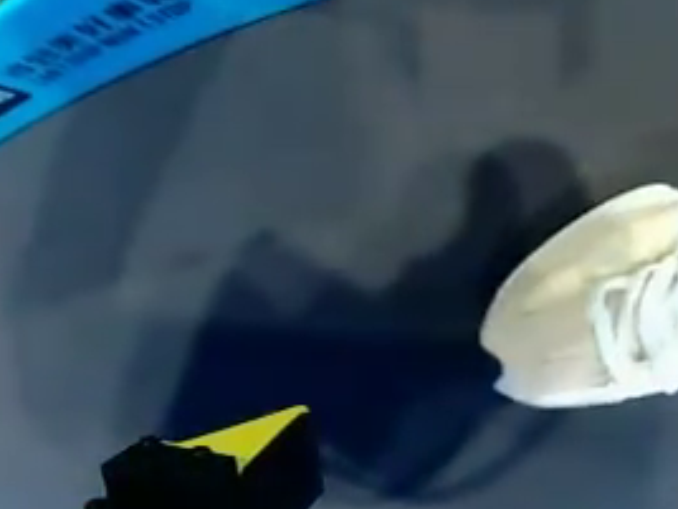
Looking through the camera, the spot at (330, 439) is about 0.344 meters away.
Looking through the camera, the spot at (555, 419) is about 0.305 meters away.
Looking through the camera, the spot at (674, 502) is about 0.289 meters away.
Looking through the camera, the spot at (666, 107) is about 0.271 meters away.
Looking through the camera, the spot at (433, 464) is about 0.328 meters away.
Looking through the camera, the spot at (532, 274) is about 0.264 meters away.
